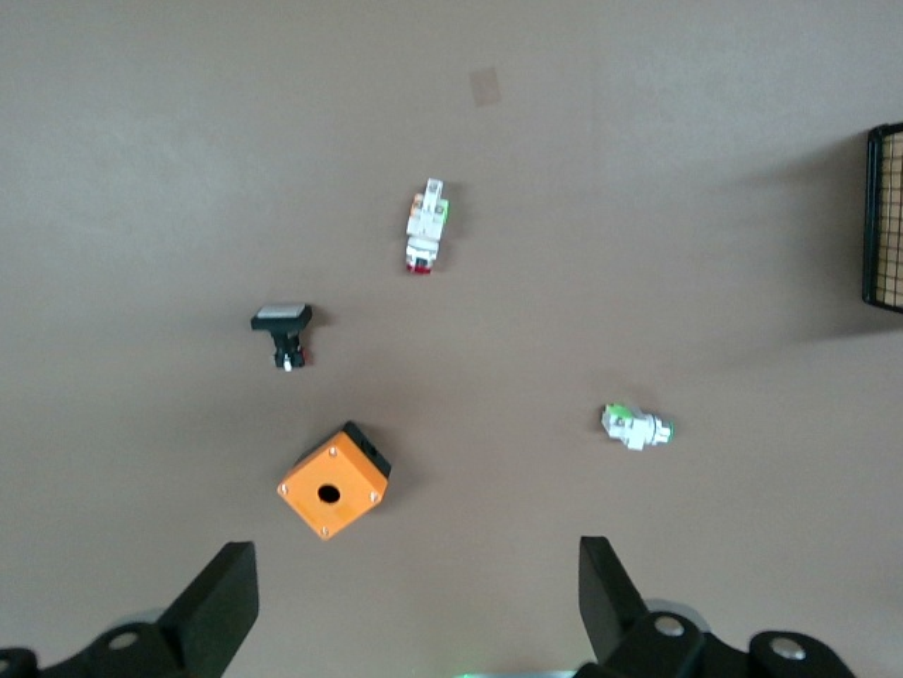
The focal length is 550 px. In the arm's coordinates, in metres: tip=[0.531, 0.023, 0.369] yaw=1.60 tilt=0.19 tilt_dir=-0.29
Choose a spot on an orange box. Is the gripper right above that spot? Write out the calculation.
Orange box: at (336, 480)
Where the gripper would land: (468, 305)
Gap right in the image: about -0.124 m
Gap up in the image: about -0.153 m
Image right, in the arm's axes = (cos(yaw), sin(yaw)) = (cos(1.60), sin(1.60)) = (-0.029, 1.000)
Image up, in the arm's axes = (-sin(yaw), cos(yaw)) = (-1.000, -0.029)
Move = gap right * image right + gap up * image up = -0.124 * (-0.029, 1.000) + (-0.153) * (-1.000, -0.029) = (0.157, -0.120) m
Target = tip + move = (0.531, 0.023) + (0.157, -0.120) = (0.688, -0.097) m
Distance to move = sqrt(0.157^2 + (-0.120)^2) = 0.198 m
Lined up (within 0.02 m)? 0.198 >= 0.02, so no
